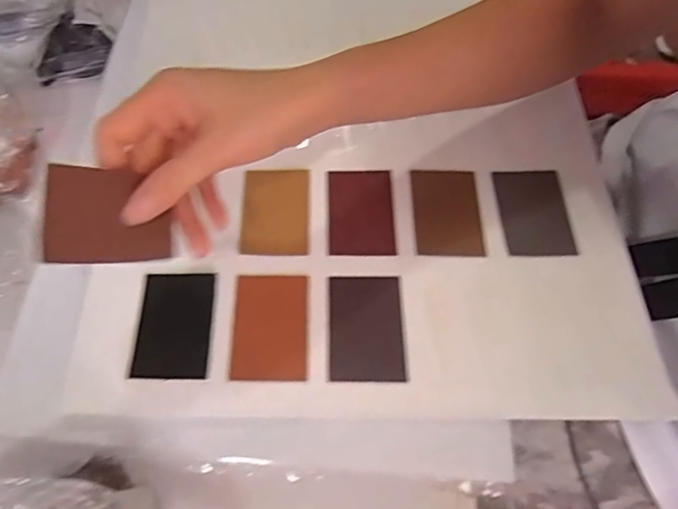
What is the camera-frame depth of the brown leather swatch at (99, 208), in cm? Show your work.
Edge pixels: (44, 218), (172, 219)
Actual span across the line of sight ≈ 6.5 cm
Span in pixels = √((172 − 44)² + (219 − 218)²) = 128 px
Focal length ≈ 550 px
Distance from the camera = focal length × actual span / span in pixels = 550 × 6.5 / 128 = 27.9 cm
